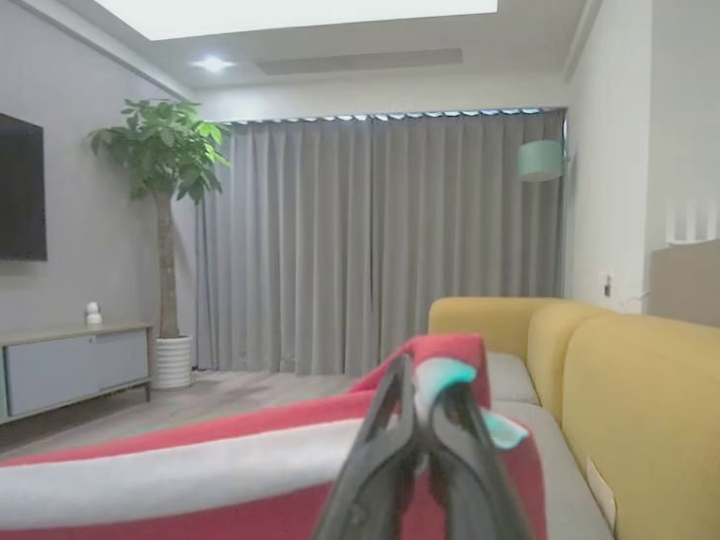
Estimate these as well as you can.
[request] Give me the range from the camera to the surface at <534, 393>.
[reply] Roughly 1.78m.
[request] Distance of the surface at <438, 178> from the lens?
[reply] Depth: 3.81m.
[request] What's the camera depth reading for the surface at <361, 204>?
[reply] Its depth is about 3.95m.
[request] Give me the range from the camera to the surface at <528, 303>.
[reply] Roughly 2.78m from the viewpoint.
